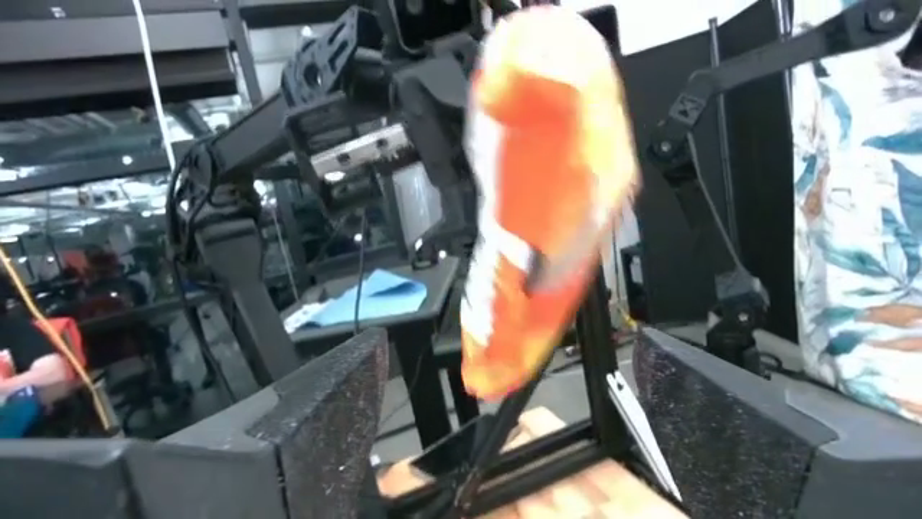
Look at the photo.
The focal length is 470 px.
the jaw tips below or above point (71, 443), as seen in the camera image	above
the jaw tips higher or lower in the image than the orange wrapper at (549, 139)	lower
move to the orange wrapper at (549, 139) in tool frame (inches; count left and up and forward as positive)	[-0.4, +1.8, +0.9]
